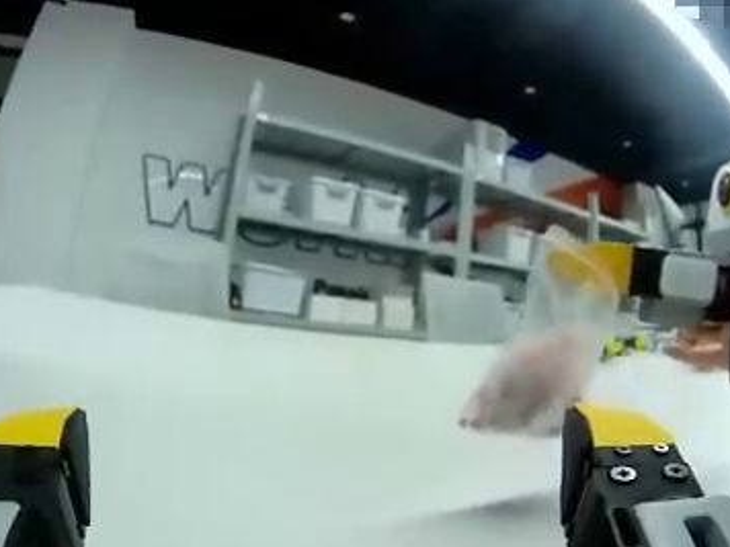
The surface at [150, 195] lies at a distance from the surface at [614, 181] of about 4.95 m.
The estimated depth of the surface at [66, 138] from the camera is 2.21 m.
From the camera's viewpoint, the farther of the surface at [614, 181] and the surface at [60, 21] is the surface at [614, 181].
